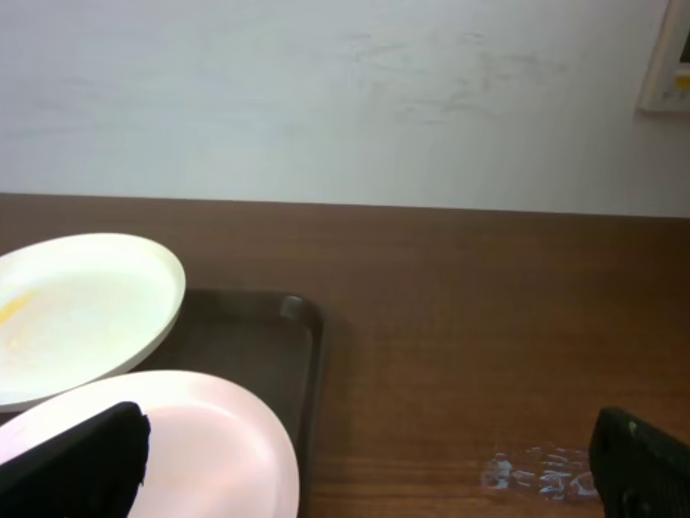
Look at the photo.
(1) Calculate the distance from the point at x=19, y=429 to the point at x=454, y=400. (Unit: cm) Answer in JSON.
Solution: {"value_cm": 27.0}
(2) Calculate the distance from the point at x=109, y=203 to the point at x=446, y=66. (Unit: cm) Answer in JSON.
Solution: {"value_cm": 45.7}
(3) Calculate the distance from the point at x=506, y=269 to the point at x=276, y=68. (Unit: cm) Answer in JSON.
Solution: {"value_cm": 34.6}
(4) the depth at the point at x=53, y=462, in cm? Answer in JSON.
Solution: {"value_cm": 7.1}
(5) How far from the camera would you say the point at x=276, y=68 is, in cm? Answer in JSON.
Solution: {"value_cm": 54.4}
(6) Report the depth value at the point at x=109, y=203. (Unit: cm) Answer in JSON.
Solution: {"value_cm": 61.9}
